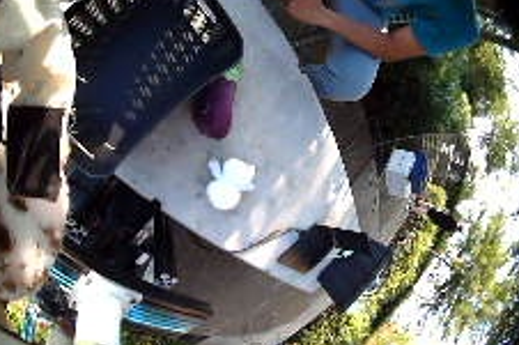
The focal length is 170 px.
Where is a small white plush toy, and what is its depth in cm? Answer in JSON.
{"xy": [233, 175], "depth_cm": 42.4}
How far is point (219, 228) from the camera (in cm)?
55.0
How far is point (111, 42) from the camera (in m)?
0.256
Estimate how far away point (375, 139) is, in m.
1.514
